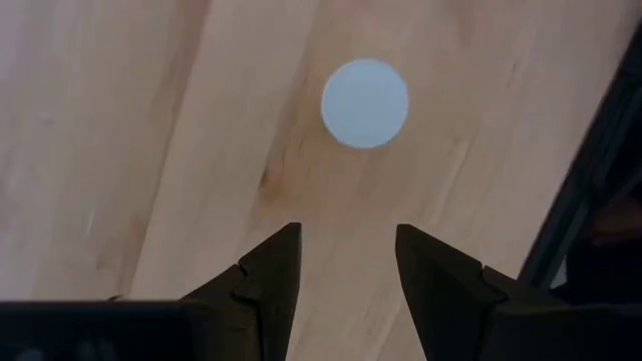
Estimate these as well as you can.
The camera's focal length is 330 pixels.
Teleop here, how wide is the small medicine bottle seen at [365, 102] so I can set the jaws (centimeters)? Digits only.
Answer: 2.6
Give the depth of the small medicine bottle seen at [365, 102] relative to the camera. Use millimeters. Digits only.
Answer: 97
